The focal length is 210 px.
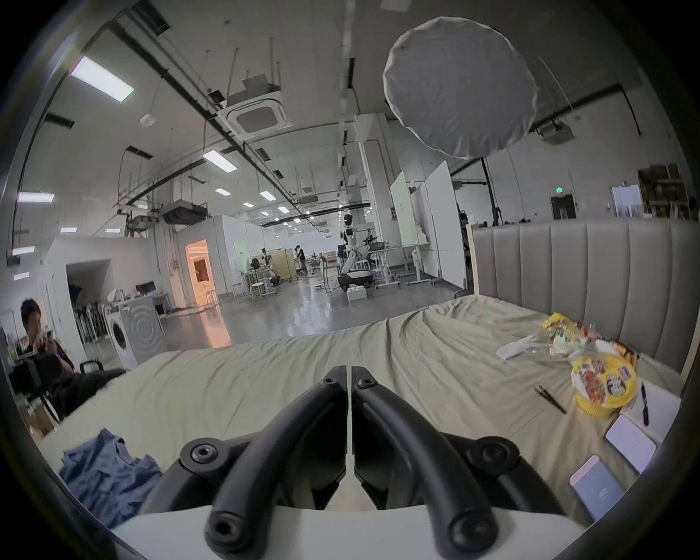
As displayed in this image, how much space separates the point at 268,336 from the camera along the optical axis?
8.468 ft

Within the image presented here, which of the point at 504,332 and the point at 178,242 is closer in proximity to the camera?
the point at 504,332

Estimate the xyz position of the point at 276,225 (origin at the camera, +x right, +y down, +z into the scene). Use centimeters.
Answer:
(-282.8, -211.1, 747.8)

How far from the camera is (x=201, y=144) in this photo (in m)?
3.905

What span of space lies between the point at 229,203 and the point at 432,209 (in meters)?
7.361

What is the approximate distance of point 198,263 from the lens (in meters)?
6.259

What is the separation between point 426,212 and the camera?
3.401 metres

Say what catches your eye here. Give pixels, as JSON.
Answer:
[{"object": "padded grey headboard", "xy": [591, 273]}, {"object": "yellow round printed snack packet", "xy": [604, 382]}]

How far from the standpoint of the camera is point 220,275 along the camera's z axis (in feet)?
20.623

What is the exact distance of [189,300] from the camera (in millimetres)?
6121

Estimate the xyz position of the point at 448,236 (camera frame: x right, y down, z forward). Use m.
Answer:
(1.419, -0.634, 2.737)

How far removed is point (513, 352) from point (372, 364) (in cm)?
42.4

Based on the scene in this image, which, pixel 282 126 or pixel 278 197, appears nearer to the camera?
pixel 282 126

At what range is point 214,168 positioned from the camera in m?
5.328

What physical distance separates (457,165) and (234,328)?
9.656 metres

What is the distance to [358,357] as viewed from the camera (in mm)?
662

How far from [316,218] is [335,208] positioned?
0.846 m

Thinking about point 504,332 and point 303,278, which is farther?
point 303,278
